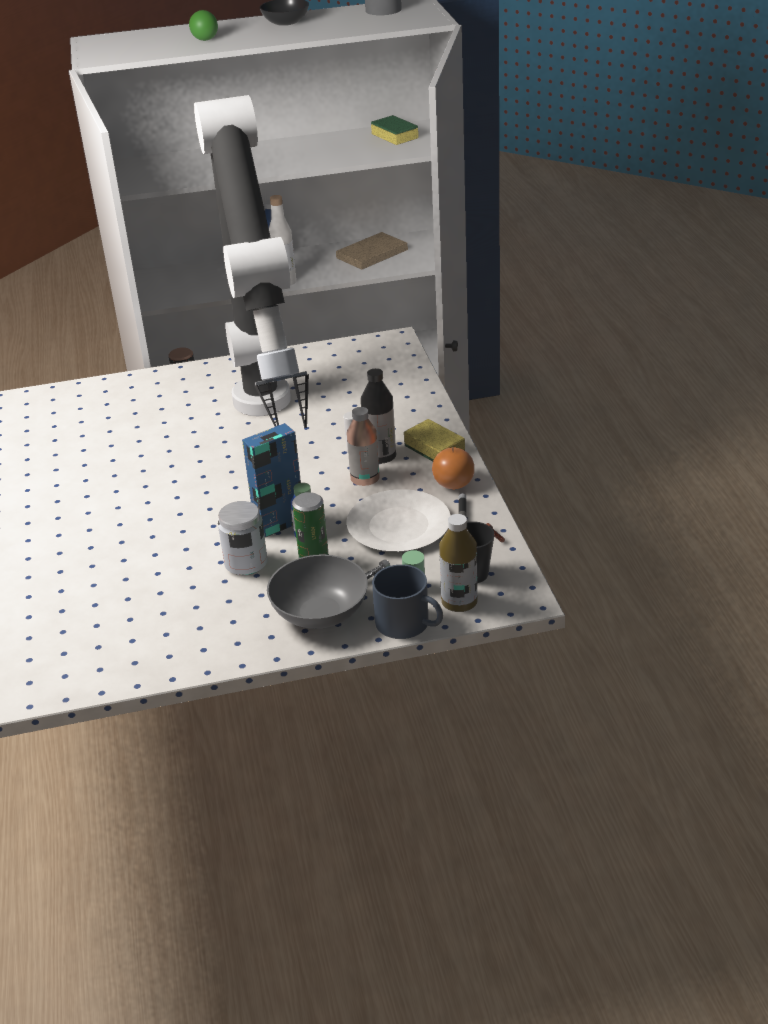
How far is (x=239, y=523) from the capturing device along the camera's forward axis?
2236 millimetres

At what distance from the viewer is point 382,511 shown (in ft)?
7.962

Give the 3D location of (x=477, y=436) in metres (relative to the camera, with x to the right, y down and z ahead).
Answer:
(0.279, -0.225, 3.937)

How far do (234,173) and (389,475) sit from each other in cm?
62.6

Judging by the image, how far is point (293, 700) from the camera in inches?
120.78

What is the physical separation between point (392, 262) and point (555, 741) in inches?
53.00

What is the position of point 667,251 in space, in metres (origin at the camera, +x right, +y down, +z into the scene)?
(1.050, -0.965, 4.884)

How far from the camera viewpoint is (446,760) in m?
2.889

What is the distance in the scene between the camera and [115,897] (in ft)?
8.659

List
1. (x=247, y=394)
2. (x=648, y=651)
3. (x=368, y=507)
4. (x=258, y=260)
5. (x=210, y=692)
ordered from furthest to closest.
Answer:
(x=648, y=651) → (x=247, y=394) → (x=368, y=507) → (x=258, y=260) → (x=210, y=692)

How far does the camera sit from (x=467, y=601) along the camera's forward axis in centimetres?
218.1

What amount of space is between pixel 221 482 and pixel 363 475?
279mm

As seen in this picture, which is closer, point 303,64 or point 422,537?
point 422,537

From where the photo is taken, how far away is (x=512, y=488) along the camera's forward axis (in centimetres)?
371.0

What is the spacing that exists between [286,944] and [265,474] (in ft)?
3.017

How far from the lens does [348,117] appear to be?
3416 mm

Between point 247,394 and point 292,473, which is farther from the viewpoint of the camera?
point 247,394
